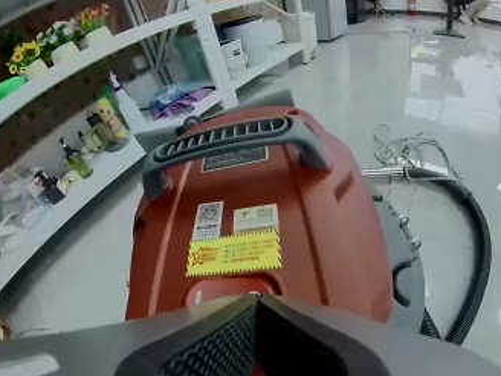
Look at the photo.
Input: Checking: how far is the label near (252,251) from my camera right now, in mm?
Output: 132 mm
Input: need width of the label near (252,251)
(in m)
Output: 0.022 m
